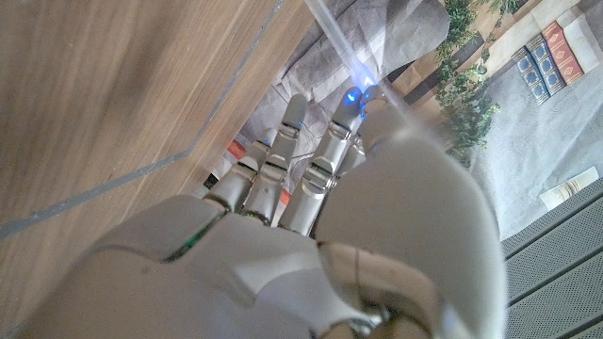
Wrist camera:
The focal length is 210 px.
Which has the larger distance to the camera, point (238, 133) or point (88, 169)?
=> It's point (238, 133).
How far is point (495, 89) from me, looking through this camera? Answer in cm.
=> I'd estimate 52.0 centimetres.
Tell me the distance between the camera and point (330, 79). Answer in cm.
=> Estimated at 55.6 centimetres.
Is it point (71, 141) or point (110, 222) that's farther from the camera?
=> Point (110, 222), it's more distant.
distance from point (151, 150) to point (88, 169)? Answer in cm.
=> It's about 7.9 centimetres.
